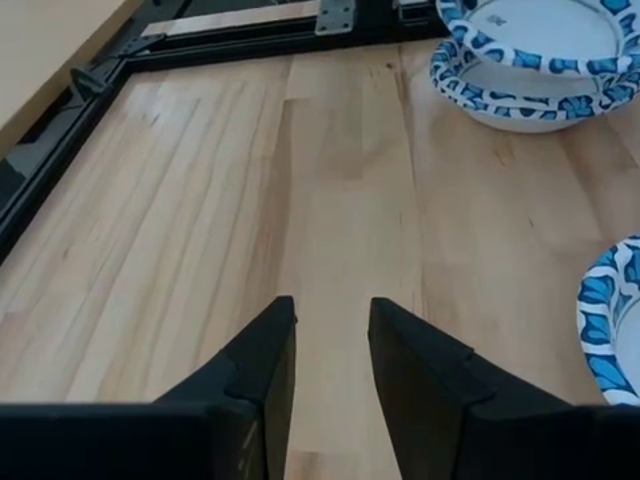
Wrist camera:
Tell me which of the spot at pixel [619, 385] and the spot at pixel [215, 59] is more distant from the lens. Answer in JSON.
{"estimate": "spot at pixel [215, 59]"}

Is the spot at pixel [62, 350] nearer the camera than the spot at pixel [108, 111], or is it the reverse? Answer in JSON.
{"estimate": "spot at pixel [62, 350]"}

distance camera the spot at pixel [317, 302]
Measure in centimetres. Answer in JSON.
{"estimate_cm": 32.7}

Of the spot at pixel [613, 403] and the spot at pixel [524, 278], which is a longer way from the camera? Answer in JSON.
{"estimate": "spot at pixel [524, 278]"}

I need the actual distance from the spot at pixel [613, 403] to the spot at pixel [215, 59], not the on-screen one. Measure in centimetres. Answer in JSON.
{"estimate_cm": 61.1}

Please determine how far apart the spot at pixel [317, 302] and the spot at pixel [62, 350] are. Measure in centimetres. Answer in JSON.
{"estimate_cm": 20.4}

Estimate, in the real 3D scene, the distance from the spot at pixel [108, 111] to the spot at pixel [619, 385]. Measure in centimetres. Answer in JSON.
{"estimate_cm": 61.8}

